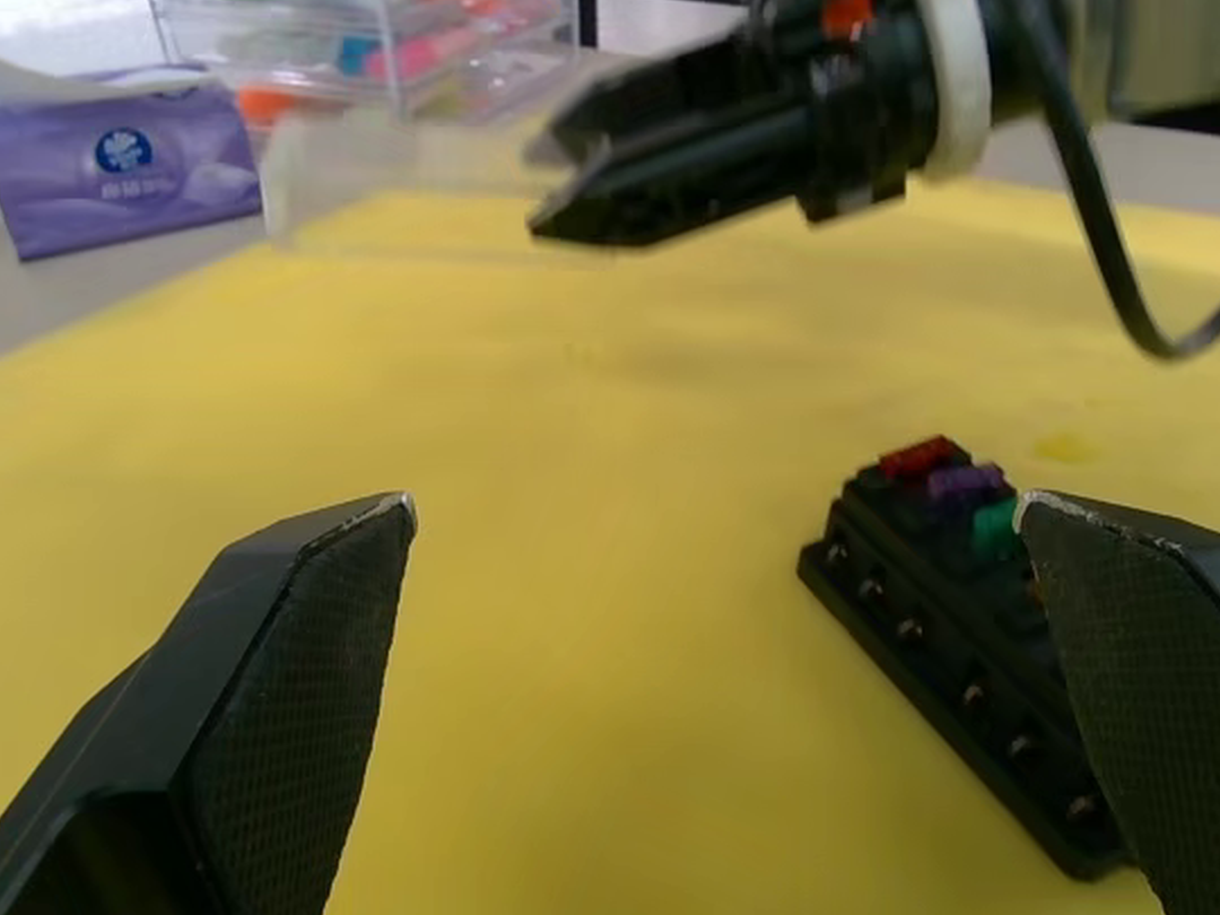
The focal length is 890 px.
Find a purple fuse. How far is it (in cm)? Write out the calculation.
Position in the image: (956, 486)
Endpoints: (927, 492), (1003, 483)
Size in pixels = sqrt((1003 - 927)^2 + (492 - 483)^2) = 77 px
Actual size: about 1.8 cm
Distance from the camera = focal length * actual size / size in pixels = 890 * 1.8 / 77 = 20.8 cm
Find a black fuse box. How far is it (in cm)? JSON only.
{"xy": [920, 563], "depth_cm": 19.7}
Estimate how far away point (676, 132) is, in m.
0.224
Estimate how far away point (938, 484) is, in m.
0.205
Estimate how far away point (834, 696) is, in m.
0.203
